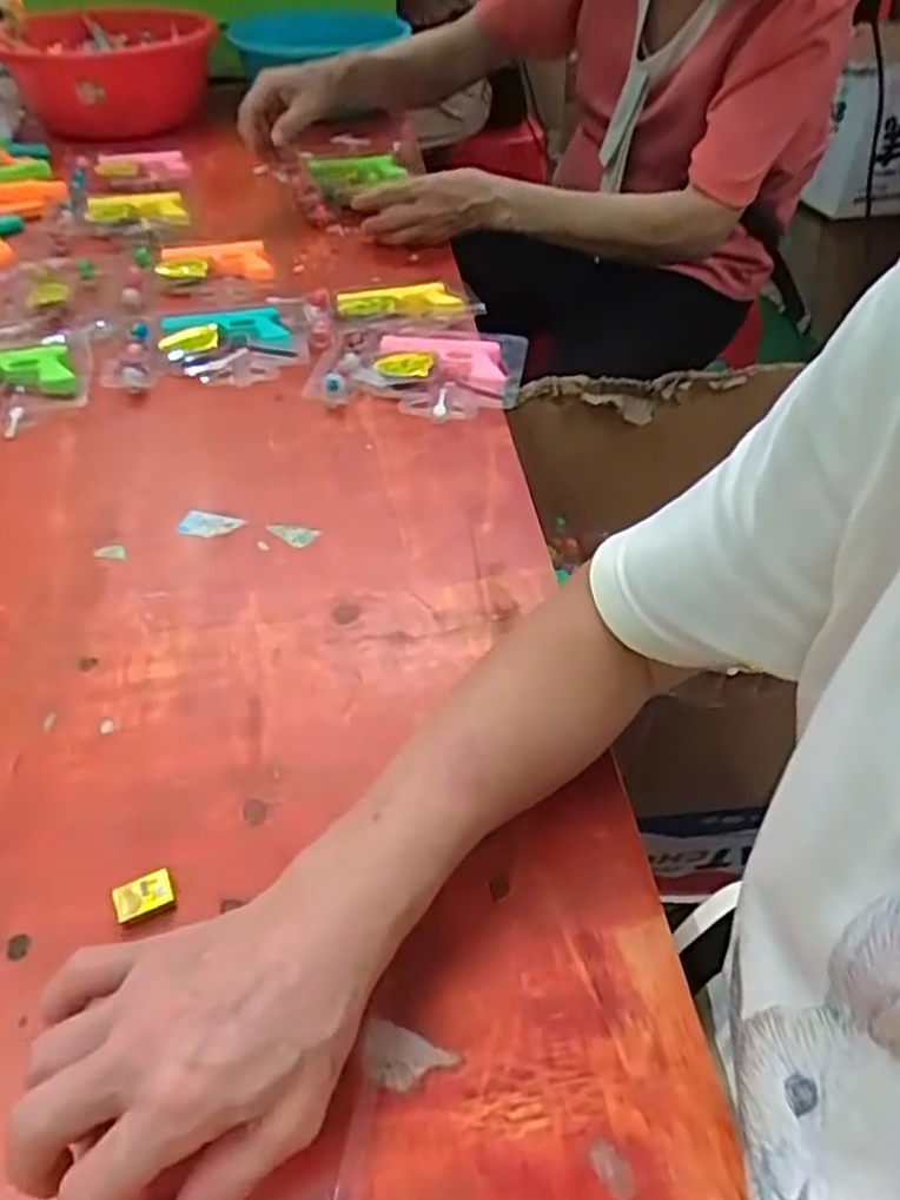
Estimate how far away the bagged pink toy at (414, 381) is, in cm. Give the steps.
Edge pixels: (313, 368), (519, 384)
Real span ≈ 17.8 cm
Span in pixels = √((519 − 313)² + (384 − 368)²) = 207 px
Focal length ≈ 790 px
Depth = focal length × real span / span in pixels = 790 × 17.8 / 207 = 67.9 cm
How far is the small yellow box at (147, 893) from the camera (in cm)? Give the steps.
Edge pixels: (113, 908), (173, 883)
Real span ≈ 3.0 cm
Span in pixels = √((173 − 113)² + (908 − 883)²) = 65 px
Depth = focal length × real span / span in pixels = 790 × 3.0 / 65 = 36.5 cm
